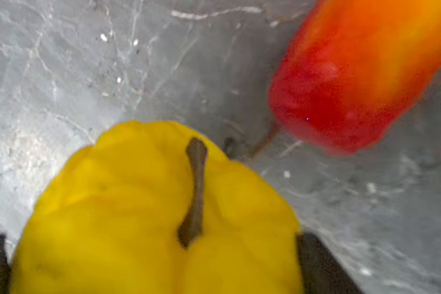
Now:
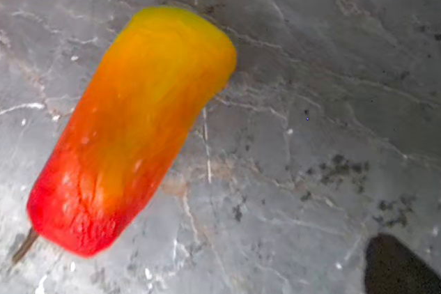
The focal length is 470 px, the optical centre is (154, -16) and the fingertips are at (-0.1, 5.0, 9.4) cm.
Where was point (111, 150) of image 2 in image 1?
[391, 41]
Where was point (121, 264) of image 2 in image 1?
[342, 176]
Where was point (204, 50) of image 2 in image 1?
out of view
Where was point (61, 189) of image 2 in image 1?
[325, 80]
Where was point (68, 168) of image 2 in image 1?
[335, 58]
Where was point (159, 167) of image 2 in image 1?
[432, 66]
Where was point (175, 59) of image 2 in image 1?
out of view
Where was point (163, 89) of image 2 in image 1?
out of view
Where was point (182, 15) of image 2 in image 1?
out of view
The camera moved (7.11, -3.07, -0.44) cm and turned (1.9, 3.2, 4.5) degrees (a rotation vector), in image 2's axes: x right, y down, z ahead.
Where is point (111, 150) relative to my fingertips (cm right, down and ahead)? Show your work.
Match in image 1: (391, 41)
Lens distortion: small
Without the rotation = (391, 41) rotated by (-1.9, -3.2, -4.5) degrees = (364, 38)
Parallax in x = 364 - 111 = 253 px
Pixels from centre = 364 - 154 = 210 px
Depth = (focal length * move right - pixels from centre * move ahead) / parallax = (470 * 7.11 - 210 * (-0.44)) / 253 = (3341.7 - (-92.4)) / 253 = 3434.1 / 253 = 13.6 cm
Right of the camera ~ -1.3 cm
Down from the camera ~ 4.5 cm
From the fingertips = (right, down, depth) - fingertips = (-1.3, 4.5, 13.6) - (-0.1, 5.0, 9.4) = (-1.2, -0.5, 4.2) cm
Would closing now pinch that exact spot? no
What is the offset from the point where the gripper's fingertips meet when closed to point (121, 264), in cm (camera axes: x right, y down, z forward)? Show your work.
Match in image 1: (342, 176)
Lens distortion: small
Without the rotation = (342, 176) rotated by (-1.9, -3.2, -4.5) degrees = (329, 176)
Parallax in x = 329 - 121 = 208 px
Pixels from centre = 329 - 154 = 175 px
Depth = (focal length * move right - pixels from centre * move ahead) / parallax = (470 * 7.11 - 175 * (-0.44)) / 208 = (3341.7 - (-77)) / 208 = 3418.7 / 208 = 16.4 cm
Right of the camera ~ -1.1 cm
Down from the camera ~ 9.1 cm
From the fingertips = (right, down, depth) - fingertips = (-1.1, 9.1, 16.4) - (-0.1, 5.0, 9.4) = (-1.0, 4.1, 7.0) cm
Would closing now pinch that exact spot? no
